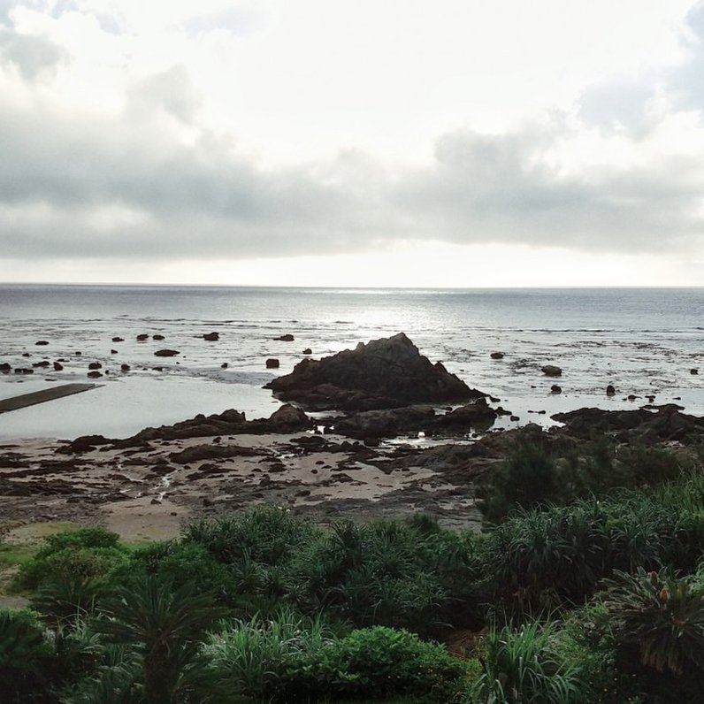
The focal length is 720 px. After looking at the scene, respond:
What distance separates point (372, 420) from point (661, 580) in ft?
85.8

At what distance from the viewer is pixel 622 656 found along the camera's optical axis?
579 cm

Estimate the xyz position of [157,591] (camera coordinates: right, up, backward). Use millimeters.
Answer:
(-1371, -1690, -5090)

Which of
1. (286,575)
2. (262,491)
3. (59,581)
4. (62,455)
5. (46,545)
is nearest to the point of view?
(59,581)

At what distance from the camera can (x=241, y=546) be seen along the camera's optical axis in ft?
37.4

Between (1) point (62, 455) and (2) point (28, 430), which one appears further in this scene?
(2) point (28, 430)

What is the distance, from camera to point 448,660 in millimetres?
7160

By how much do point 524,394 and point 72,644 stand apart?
4005 cm

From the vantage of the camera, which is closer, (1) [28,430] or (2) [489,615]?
(2) [489,615]

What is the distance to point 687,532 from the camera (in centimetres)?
956

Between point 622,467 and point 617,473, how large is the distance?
43 centimetres

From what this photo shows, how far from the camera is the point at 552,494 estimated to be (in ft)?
39.5

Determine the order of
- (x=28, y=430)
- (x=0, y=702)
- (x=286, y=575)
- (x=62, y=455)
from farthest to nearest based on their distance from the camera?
(x=28, y=430), (x=62, y=455), (x=286, y=575), (x=0, y=702)

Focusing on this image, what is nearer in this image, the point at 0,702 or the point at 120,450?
the point at 0,702

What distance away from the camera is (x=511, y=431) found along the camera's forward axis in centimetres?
2872

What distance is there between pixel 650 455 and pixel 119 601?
11.1 meters

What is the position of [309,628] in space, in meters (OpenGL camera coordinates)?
(-0.48, -3.18, -8.28)

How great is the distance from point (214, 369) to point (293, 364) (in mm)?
7484

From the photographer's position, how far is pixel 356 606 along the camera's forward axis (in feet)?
30.6

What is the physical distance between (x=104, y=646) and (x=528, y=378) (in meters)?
47.2

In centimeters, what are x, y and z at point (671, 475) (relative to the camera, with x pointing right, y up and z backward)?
(594, -229, -1338)

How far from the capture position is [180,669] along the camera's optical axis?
479cm

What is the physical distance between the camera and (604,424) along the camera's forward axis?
102 ft
